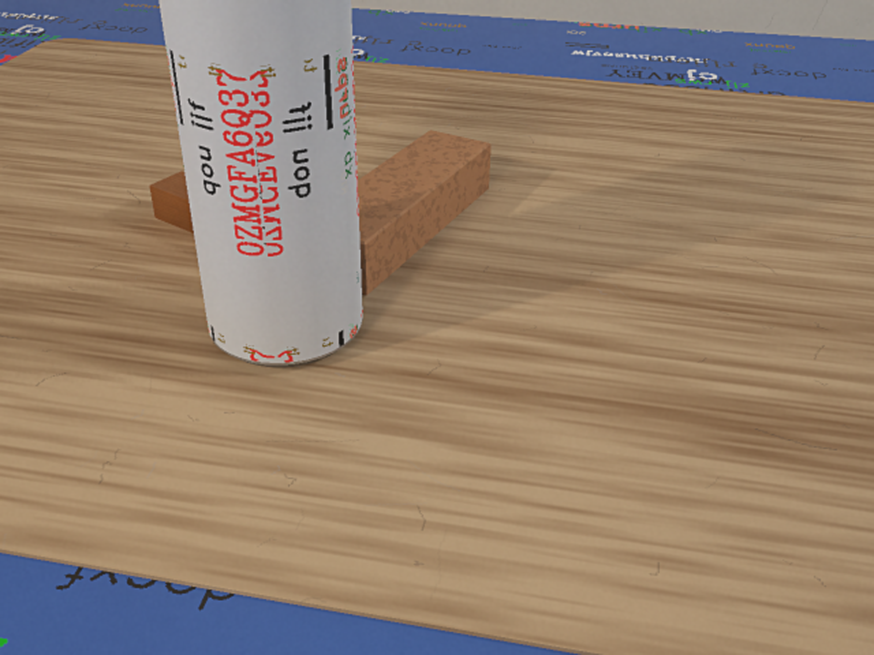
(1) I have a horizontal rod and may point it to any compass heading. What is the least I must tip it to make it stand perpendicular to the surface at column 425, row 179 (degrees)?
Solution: 90 deg.
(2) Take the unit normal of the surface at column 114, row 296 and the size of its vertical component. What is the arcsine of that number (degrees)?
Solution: 90 deg.
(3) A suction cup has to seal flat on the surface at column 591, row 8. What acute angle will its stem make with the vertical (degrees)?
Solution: 90 deg.
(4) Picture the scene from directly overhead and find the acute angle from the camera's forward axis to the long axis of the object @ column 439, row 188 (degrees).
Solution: 28 deg.
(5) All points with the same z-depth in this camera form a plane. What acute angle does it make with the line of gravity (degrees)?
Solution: 34 deg.
